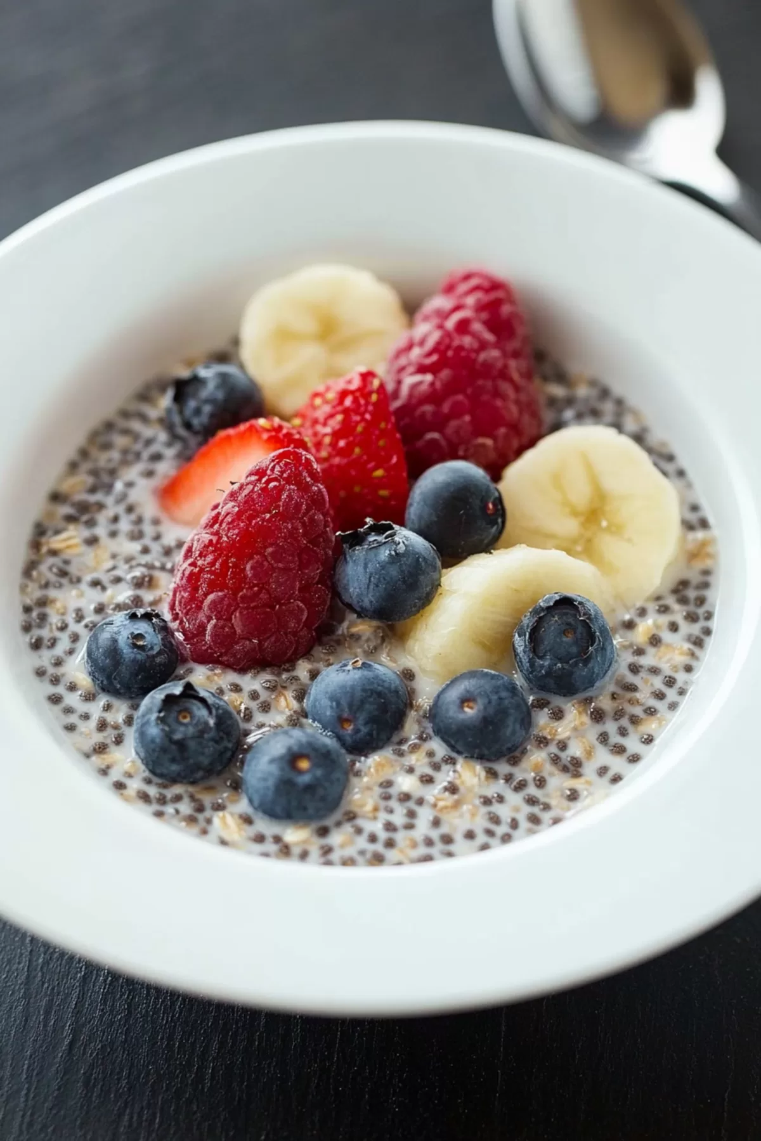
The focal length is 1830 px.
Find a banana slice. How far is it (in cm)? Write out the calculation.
Pixel: (493, 608)
Endpoints: (408, 651), (586, 563)
Span in pixels = sqrt((586 - 408)^2 + (651 - 563)^2) = 199 px
Physical span: about 3.0 cm
Distance = focal length * physical span / span in pixels = 1830 * 3.0 / 199 = 27.6 cm
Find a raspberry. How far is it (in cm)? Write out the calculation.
Pixel: (258, 568)
Endpoints: (219, 664), (304, 452)
Span in pixels = sqrt((304 - 219)^2 + (664 - 452)^2) = 228 px
Physical span: about 3.4 cm
Distance = focal length * physical span / span in pixels = 1830 * 3.4 / 228 = 27.3 cm
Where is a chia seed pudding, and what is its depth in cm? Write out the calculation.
Pixel: (414, 770)
Endpoints: (21, 616), (671, 719)
Span in pixels = sqrt((671 - 21)^2 + (719 - 616)^2) = 658 px
Physical span: about 9.9 cm
Distance = focal length * physical span / span in pixels = 1830 * 9.9 / 658 = 27.5 cm
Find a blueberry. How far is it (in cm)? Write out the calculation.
Pixel: (564, 646)
Endpoints: (549, 594), (578, 695)
Span in pixels = sqrt((578 - 549)^2 + (695 - 594)^2) = 105 px
Physical span: about 1.5 cm
Distance = focal length * physical span / span in pixels = 1830 * 1.5 / 105 = 26.1 cm
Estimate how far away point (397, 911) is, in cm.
24.0
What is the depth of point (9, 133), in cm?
36.8
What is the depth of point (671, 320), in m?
0.31
